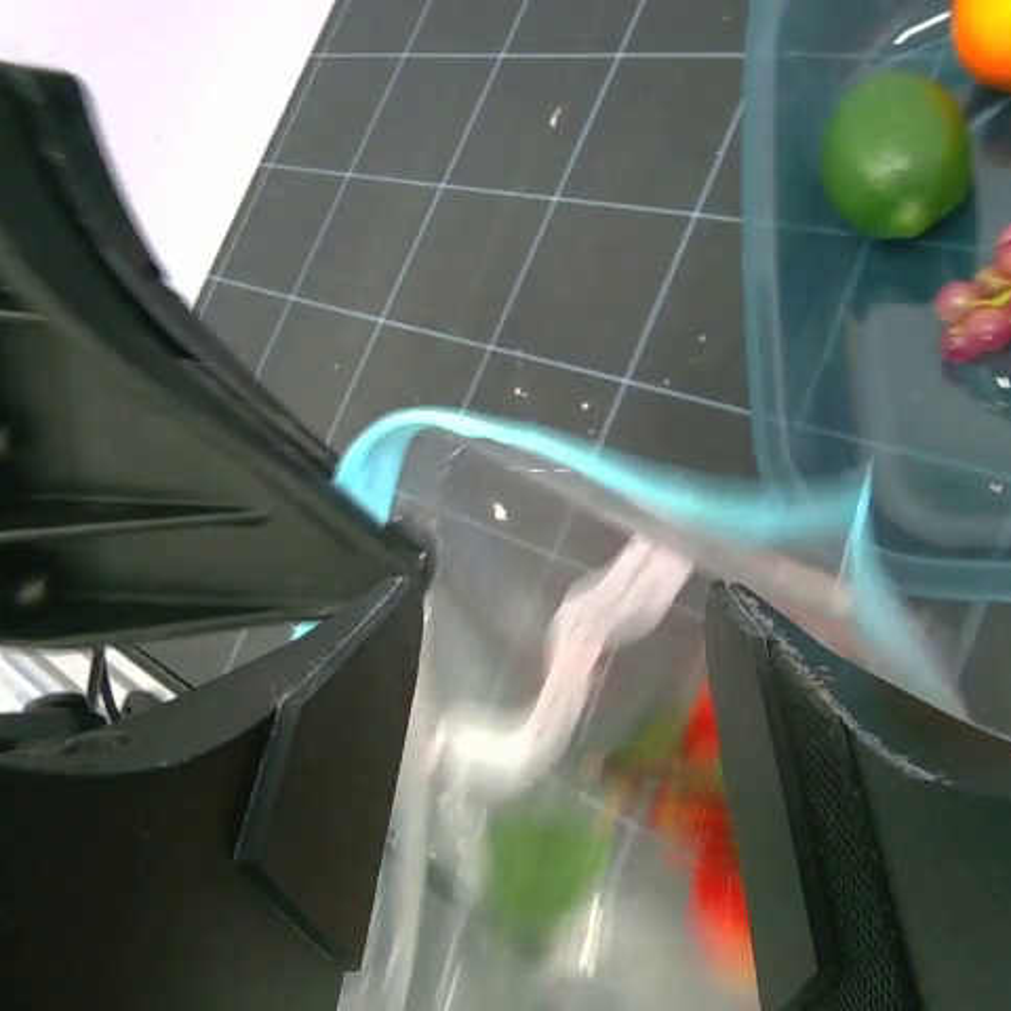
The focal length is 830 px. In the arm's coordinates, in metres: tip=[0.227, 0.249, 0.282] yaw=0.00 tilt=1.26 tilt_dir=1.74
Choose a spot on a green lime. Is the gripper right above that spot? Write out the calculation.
Green lime: pixel (896, 167)
Spot straight below the gripper: (852, 721)
Gap right in the picture ≈ 0.057 m
Gap up in the picture ≈ 0.237 m
Picture right, in the arm's axes = (cos(yaw), sin(yaw)) = (cos(0.00), sin(0.00)) = (1.000, 0.000)
Picture up, in the arm's axes = (-sin(yaw), cos(yaw)) = (0.000, 1.000)
Move = gap right · picture right + gap up · picture up = 0.057 · (1.000, 0.000) + 0.237 · (0.000, 1.000) = (0.057, 0.237) m
Target = tip + move = (0.227, 0.249) + (0.057, 0.237) = (0.284, 0.486) m
Distance to move = √(0.057² + 0.237²) = 0.244 m
Lined up (within 0.02 m)? 0.244 ≥ 0.02, so no
